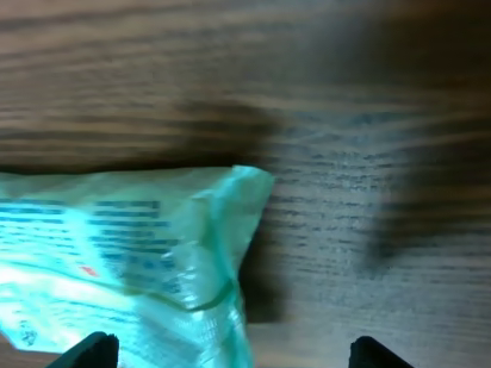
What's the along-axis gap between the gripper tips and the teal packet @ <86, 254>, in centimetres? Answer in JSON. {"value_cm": 1.7}
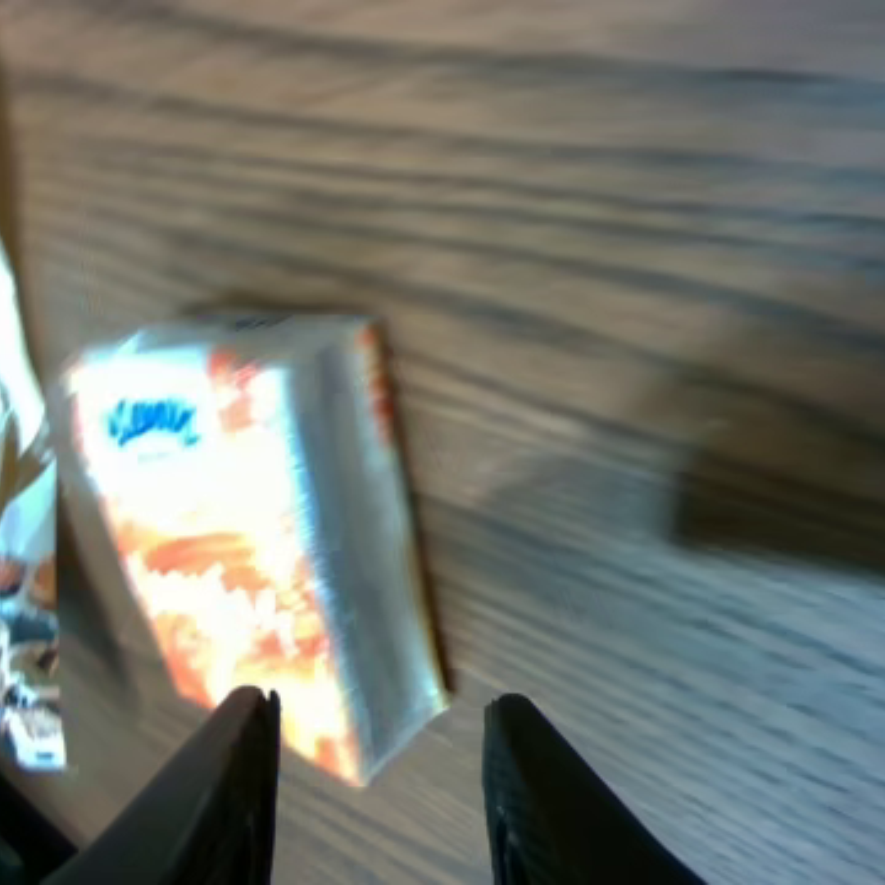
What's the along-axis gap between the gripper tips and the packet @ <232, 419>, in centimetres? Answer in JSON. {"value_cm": 2.9}
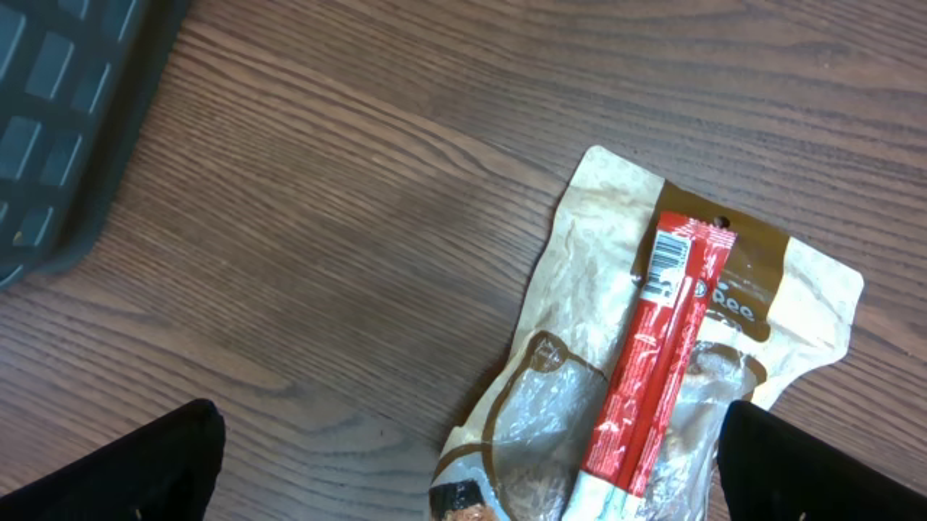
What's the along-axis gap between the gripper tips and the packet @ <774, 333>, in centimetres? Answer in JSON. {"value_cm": 11.6}
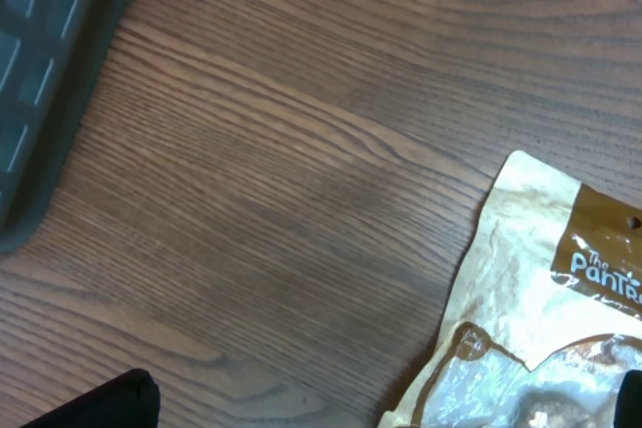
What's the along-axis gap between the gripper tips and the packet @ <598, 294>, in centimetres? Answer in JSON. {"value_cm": 11.4}
